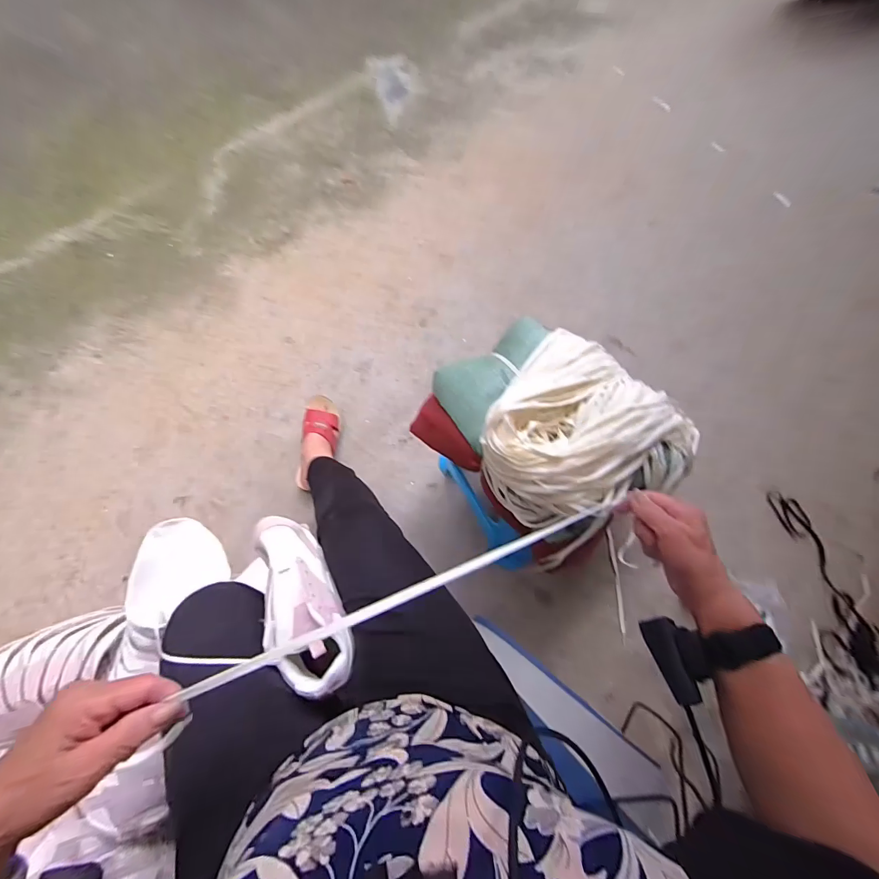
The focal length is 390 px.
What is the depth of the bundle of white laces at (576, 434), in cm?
59.0
